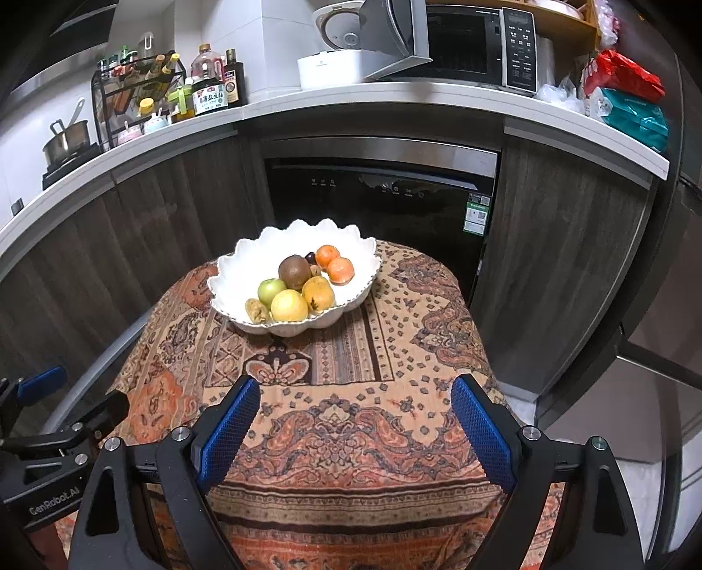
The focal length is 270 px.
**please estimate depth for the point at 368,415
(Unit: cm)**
Approx. 29.4 cm

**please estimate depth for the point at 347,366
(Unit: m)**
Approx. 0.350 m

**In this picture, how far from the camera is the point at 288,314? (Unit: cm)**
Approx. 36.5 cm

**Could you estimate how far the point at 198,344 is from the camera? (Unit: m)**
Approx. 0.386 m

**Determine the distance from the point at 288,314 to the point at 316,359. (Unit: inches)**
Approx. 2.9 in

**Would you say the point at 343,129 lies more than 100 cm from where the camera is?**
Nope

